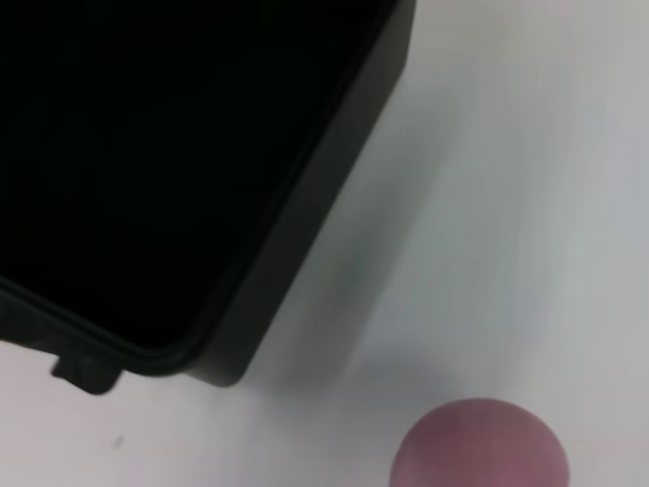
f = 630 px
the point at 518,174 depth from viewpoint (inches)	11.8
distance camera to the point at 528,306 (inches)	11.3
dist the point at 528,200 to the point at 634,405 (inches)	4.0
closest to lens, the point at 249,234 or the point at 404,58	point at 249,234
